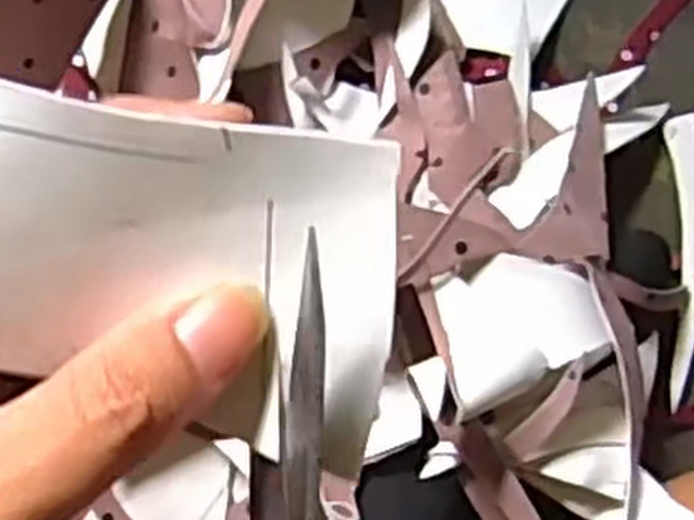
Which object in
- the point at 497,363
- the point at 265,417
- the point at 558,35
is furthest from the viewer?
the point at 558,35

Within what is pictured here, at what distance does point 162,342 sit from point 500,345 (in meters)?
0.210

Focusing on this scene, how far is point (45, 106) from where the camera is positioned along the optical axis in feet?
0.604

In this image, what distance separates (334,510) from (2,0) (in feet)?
0.748

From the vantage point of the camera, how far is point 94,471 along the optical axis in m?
0.183

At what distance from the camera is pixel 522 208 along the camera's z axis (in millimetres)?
466

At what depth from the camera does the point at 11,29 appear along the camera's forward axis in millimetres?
406

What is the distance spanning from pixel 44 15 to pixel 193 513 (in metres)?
0.204

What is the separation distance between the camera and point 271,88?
1.505 feet

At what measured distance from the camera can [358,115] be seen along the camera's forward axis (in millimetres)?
472

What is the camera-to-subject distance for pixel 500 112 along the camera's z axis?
1.559 ft

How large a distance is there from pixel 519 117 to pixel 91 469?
0.338 meters

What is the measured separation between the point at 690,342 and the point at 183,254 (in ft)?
1.227

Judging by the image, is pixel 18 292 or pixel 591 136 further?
pixel 591 136

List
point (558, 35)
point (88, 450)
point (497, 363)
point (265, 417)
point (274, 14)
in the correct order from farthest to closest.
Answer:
1. point (558, 35)
2. point (274, 14)
3. point (497, 363)
4. point (265, 417)
5. point (88, 450)

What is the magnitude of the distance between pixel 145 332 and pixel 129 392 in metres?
0.013

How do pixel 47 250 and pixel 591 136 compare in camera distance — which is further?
pixel 591 136

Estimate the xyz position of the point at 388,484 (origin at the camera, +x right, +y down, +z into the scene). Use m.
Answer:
(0.016, 0.088, 0.424)

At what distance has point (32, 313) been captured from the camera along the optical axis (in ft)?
0.644

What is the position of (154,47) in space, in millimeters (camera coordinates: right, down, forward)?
(-79, -88, 440)

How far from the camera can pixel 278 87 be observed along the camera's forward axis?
46.0 cm

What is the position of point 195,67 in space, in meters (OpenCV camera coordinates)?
(-0.060, -0.076, 0.422)

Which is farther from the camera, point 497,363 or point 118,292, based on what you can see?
point 497,363
